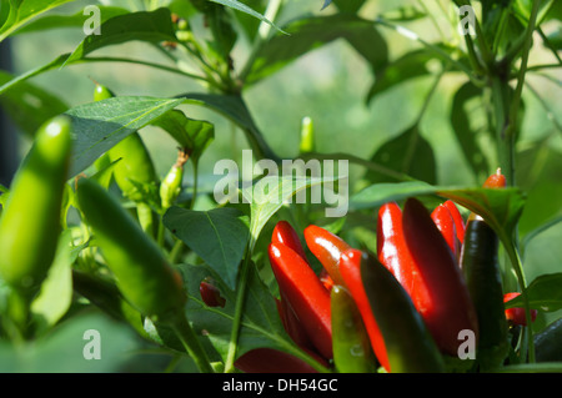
The physical length of the green chili pepper located at [139, 266] comes to roughly 7 centimeters.
The depth of the green chili pepper located at [139, 266] is 28 centimeters.
Comparing the real dimensions of the cluster of red chili peppers and the curved pepper located at [438, 280], the bigger is the cluster of red chili peppers.
The range from the camera to the plant stem located at [237, 313] is 33 centimeters.
